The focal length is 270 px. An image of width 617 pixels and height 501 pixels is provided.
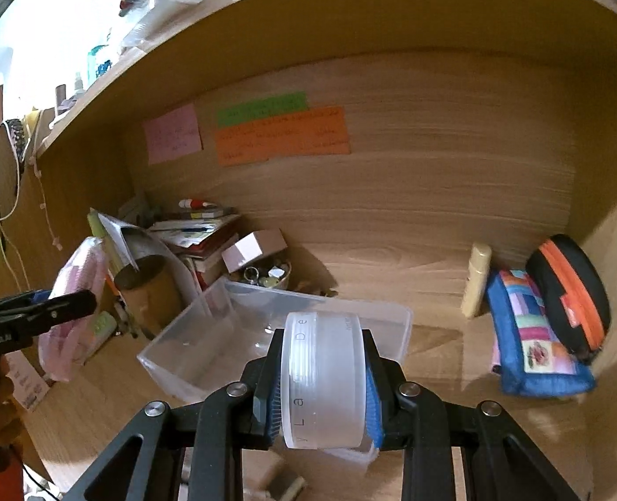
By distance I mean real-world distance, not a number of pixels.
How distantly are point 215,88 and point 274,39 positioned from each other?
190 mm

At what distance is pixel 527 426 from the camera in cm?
16.0

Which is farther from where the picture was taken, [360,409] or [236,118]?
[236,118]

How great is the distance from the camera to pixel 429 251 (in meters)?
0.35

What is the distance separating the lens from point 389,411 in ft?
0.21

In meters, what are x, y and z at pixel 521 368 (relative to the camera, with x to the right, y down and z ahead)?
(0.194, 0.104, 0.174)

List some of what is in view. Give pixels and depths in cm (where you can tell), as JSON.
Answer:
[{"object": "worktop", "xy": [434, 287], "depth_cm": 37.1}, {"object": "rope bag", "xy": [76, 278]}, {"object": "black-and-orange case", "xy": [569, 296]}, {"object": "frosted round jar", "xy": [323, 379], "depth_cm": 8.4}, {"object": "clear plastic container", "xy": [192, 353]}, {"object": "patchwork pouch", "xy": [540, 344], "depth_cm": 18.1}]

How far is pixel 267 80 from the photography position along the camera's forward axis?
0.32 m

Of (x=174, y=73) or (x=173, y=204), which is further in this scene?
(x=173, y=204)

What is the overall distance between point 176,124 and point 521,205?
537 millimetres

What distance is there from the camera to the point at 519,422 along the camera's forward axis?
168 millimetres

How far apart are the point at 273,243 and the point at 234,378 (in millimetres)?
197

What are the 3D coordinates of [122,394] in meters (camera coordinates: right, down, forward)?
(-0.261, 0.191, 0.273)

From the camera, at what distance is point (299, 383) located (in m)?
0.08

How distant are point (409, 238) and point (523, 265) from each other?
0.18 meters

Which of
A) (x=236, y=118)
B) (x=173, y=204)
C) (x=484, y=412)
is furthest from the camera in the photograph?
(x=173, y=204)

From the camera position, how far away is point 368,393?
8.1 cm

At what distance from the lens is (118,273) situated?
349 mm
